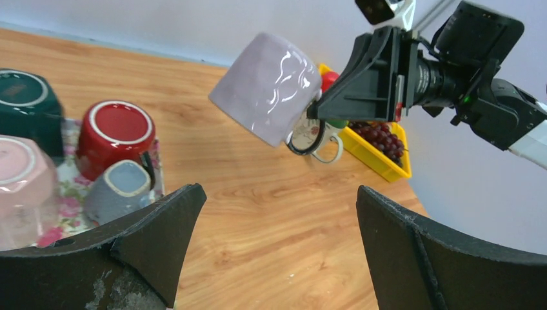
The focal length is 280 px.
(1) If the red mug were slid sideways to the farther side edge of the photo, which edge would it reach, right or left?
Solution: Right
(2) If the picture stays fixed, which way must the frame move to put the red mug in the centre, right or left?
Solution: Left
